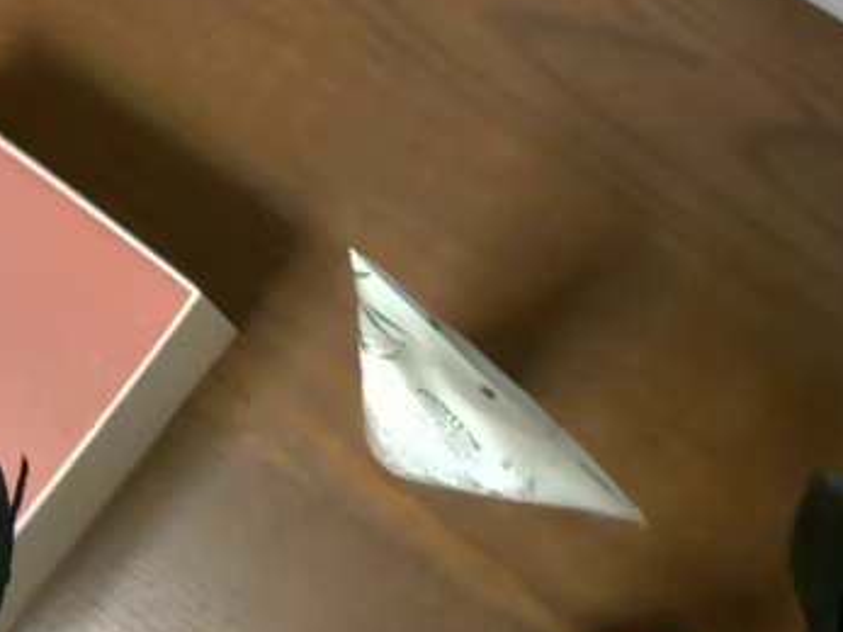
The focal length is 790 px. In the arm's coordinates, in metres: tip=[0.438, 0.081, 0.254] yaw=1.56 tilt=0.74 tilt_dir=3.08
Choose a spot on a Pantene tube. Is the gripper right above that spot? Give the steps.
Pantene tube: pixel (462, 436)
Spot straight below the gripper: (370, 500)
Error right in the image ≈ 0.019 m
Error up in the image ≈ 0.017 m
Image right, in the arm's axes = (cos(yaw), sin(yaw)) = (cos(1.56), sin(1.56)) = (0.011, 1.000)
Image up, in the arm's axes = (-sin(yaw), cos(yaw)) = (-1.000, 0.011)
Move = error right · image right + error up · image up = 0.019 · (0.011, 1.000) + 0.017 · (-1.000, 0.011) = (-0.017, 0.019) m
Goal = tip + move = (0.438, 0.081) + (-0.017, 0.019) = (0.421, 0.100) m
Length of the move = √((-0.017)² + 0.019²) = 0.025 m
Lined up (within 0.02 m)? 0.025 ≥ 0.02, so no
